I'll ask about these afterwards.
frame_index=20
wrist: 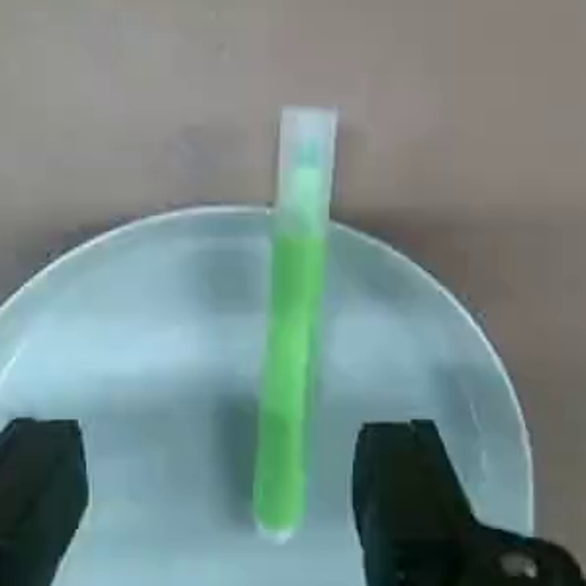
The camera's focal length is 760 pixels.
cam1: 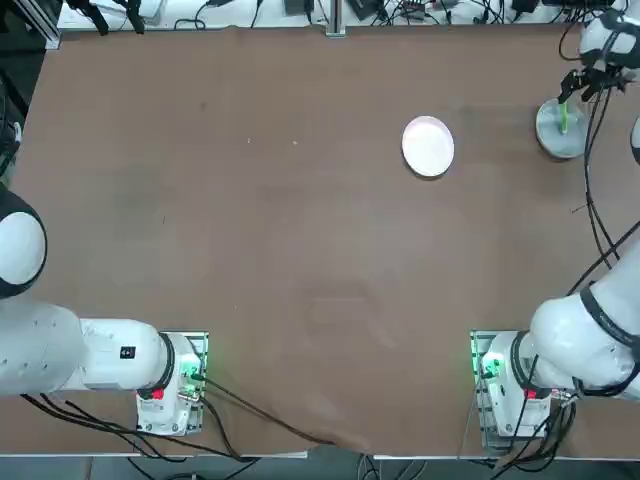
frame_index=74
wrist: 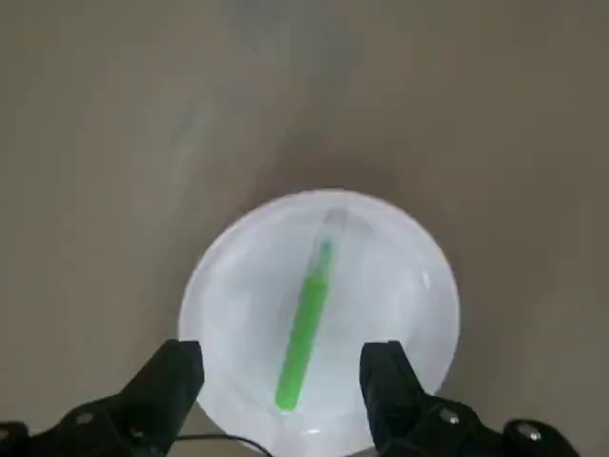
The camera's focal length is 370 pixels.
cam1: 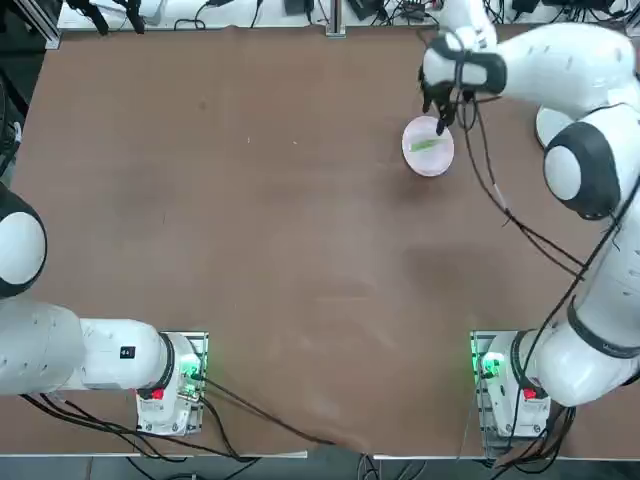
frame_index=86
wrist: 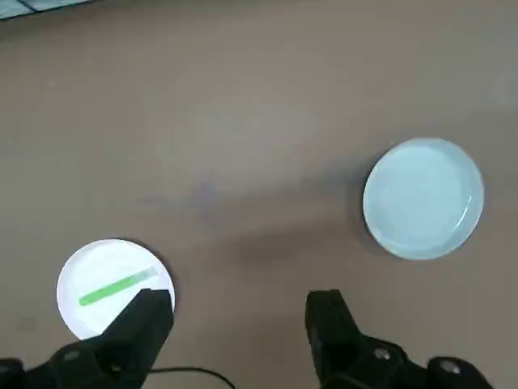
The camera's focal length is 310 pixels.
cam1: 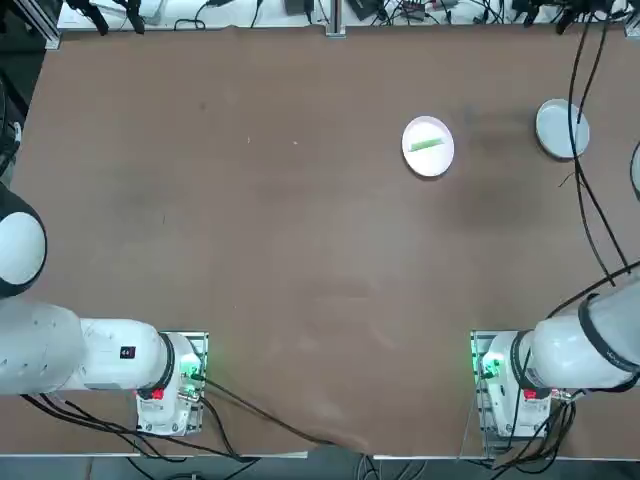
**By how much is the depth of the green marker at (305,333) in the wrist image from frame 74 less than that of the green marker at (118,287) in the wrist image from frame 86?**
24.9cm

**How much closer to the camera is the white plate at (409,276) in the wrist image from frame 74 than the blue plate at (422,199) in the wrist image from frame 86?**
23.7cm

